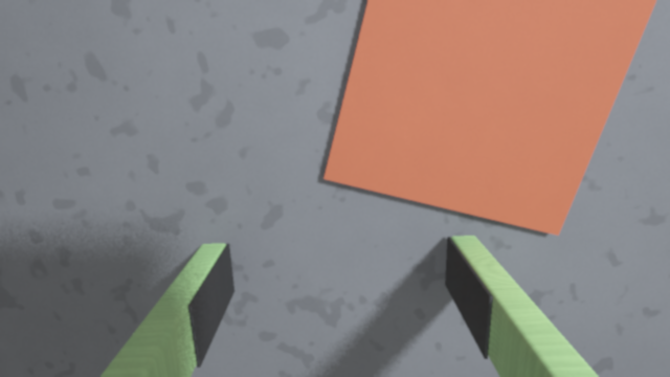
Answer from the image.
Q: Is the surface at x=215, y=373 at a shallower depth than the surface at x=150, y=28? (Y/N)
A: N
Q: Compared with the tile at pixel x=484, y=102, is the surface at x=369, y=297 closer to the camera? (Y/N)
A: N
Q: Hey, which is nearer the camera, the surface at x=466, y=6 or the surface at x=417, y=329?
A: surface at x=466, y=6
